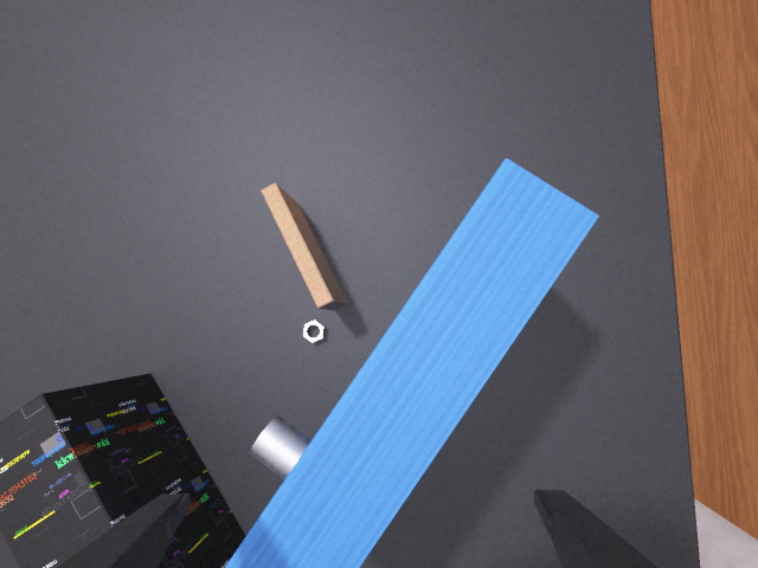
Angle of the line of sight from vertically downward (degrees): 7
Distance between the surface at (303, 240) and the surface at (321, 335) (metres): 0.070
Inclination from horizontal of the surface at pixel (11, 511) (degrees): 0
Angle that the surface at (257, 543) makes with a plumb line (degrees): 90
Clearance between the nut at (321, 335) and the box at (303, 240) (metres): 0.012
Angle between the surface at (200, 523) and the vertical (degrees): 0
